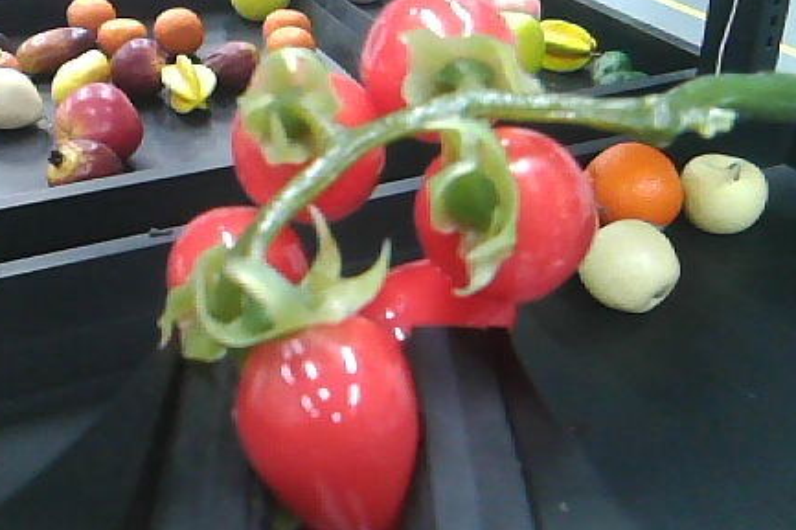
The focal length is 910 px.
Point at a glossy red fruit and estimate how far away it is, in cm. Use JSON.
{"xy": [326, 413], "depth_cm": 8.9}
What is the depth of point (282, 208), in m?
0.10
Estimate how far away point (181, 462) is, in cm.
9.1
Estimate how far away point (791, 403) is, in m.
0.72
